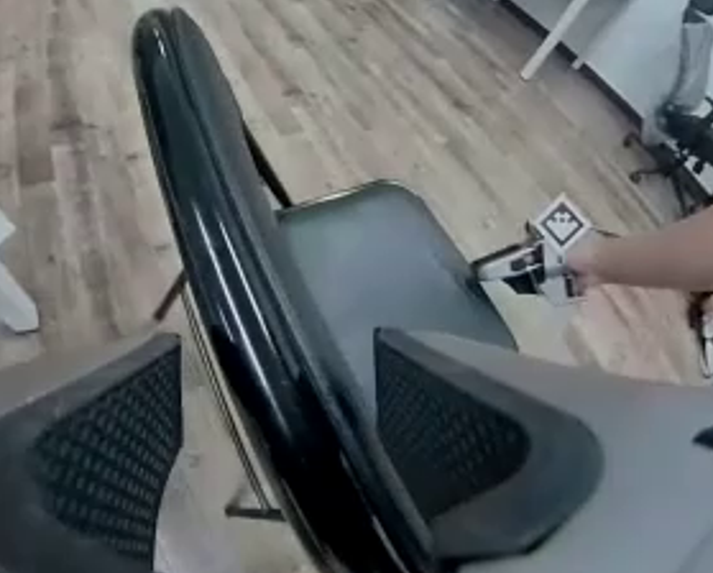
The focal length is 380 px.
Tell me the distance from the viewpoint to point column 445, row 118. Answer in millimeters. In this image, the depth of point column 445, row 118 is roughly 1553 mm.
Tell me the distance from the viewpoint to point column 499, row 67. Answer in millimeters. In this image, the depth of point column 499, row 67 is roughly 2002 mm.
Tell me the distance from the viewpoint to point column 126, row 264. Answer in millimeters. In this image, the depth of point column 126, row 264 is roughly 820 mm.
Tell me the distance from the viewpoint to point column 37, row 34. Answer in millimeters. In this image, the depth of point column 37, row 34 is roughly 875 mm.
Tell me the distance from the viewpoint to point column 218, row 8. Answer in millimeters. In this image, the depth of point column 218, row 8 is roughly 1301 mm.
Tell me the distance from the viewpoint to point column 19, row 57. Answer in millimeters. In this image, the depth of point column 19, row 57 is roughly 821 mm.
